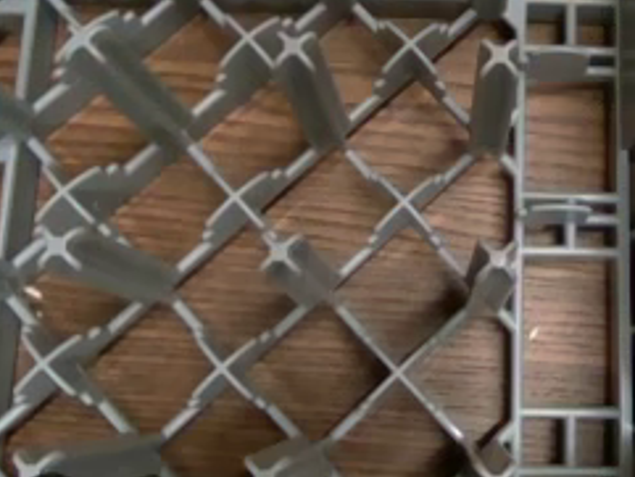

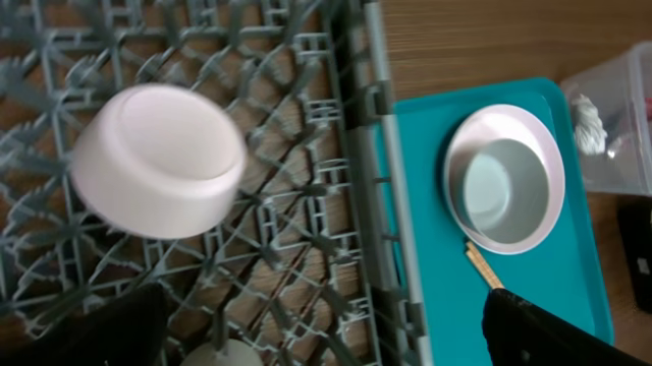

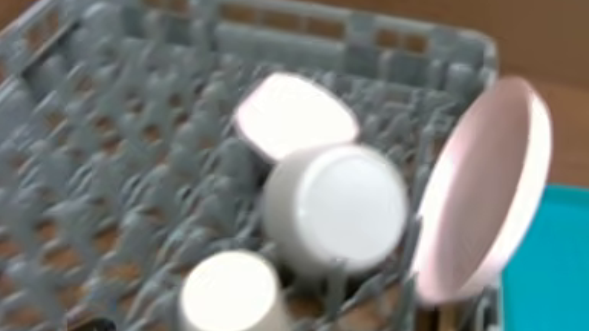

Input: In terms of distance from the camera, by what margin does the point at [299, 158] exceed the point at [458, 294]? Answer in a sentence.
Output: That's about 6.7 cm.
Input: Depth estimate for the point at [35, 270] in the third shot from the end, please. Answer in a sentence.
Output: The point at [35, 270] in the third shot from the end sits about 30.6 cm away.
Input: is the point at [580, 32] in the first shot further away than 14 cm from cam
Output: Yep.
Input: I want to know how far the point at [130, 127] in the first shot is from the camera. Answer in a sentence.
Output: The point at [130, 127] in the first shot sits about 31.7 cm away.
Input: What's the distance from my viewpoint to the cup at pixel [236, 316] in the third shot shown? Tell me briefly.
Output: Roughly 29.7 cm from the viewpoint.
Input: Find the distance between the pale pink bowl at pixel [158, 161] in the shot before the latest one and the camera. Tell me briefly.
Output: Maybe 21.8 cm.
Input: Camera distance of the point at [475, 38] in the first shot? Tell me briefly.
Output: 30.1 cm.
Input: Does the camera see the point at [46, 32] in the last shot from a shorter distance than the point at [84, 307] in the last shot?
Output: Nope.
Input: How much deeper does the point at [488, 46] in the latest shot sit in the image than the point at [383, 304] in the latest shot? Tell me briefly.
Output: 10.0 cm, approximately.
